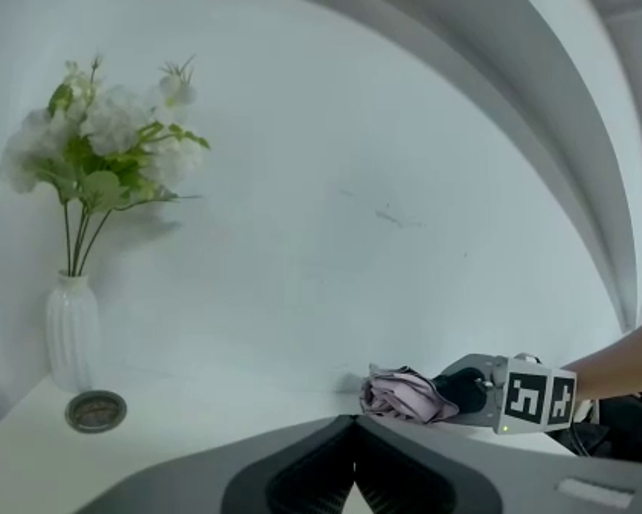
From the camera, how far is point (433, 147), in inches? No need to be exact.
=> about 13 in
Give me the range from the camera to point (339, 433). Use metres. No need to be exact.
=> about 0.08 m
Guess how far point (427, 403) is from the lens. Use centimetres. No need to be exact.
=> about 26 cm
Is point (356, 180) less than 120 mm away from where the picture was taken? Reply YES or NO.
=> NO
